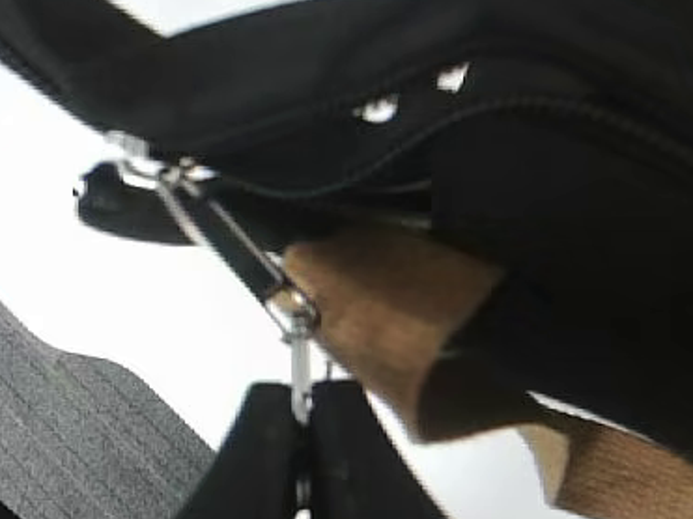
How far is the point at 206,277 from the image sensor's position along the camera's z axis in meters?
0.375

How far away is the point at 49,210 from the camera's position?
1.380 feet

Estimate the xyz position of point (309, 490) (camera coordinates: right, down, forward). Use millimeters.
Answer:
(-4, 26, 103)

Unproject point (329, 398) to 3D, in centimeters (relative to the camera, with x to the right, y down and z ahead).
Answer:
(-0.2, 1.7, 11.0)

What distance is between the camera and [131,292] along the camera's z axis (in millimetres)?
398

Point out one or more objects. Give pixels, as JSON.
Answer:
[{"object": "zipper", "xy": [240, 245]}]

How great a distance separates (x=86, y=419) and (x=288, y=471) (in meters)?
1.275

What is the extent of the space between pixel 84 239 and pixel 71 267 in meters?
0.016

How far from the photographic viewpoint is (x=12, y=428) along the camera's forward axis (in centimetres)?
137.8

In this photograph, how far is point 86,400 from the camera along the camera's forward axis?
1.292 metres

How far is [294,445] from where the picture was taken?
0.099m

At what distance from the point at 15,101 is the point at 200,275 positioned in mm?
131

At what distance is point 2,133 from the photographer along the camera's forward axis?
0.429 metres

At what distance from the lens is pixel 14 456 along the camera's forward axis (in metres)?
1.386

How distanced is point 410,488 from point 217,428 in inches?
11.72
